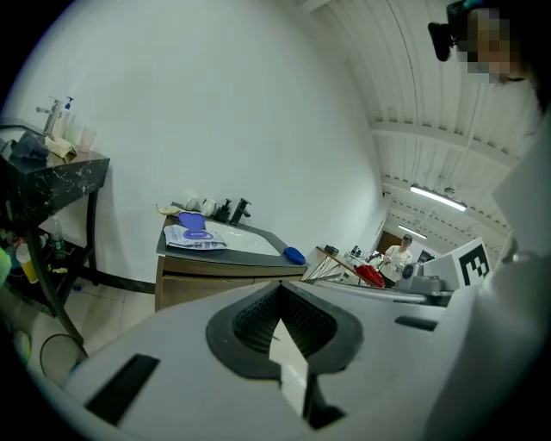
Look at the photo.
- Please report the distance between the lens and the surface at <179, 139>.
A) 1081 millimetres
B) 518 millimetres
- B
- Depth of the surface at <316, 114> from the viewer?
A) 4244 millimetres
B) 960 millimetres
C) 2019 millimetres
- B
- I'm wondering how far the surface at <270, 153> is from the surface at <179, 139>.
A) 579 millimetres
B) 1270 millimetres
- A
- Which is farther away in this picture, the surface at <270, 153> or the surface at <217, 261>?
A) the surface at <217, 261>
B) the surface at <270, 153>
- B
- Who is nearer to the camera, the surface at <253, 180> or the surface at <382, 215>?
A) the surface at <253, 180>
B) the surface at <382, 215>
- A
- What is the true 3D distance from the surface at <382, 215> to the surface at <217, 261>?
A) 2262 millimetres
B) 486 millimetres
C) 1048 millimetres
D) 4881 millimetres
- D
- How far away does the surface at <198, 169> sit from the point where this was shot?
A) 918 millimetres
B) 640 millimetres
C) 311 millimetres
D) 446 millimetres
- B
- What's the distance between the surface at <253, 180> and the surface at <316, 114>?
A) 1506 millimetres
B) 852 millimetres
- B
